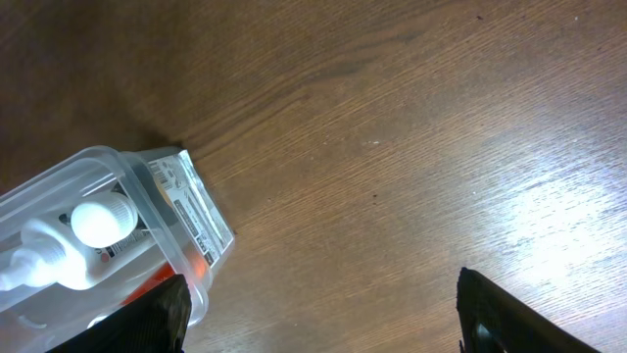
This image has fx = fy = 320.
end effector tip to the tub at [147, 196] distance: 154mm
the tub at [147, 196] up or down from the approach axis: down
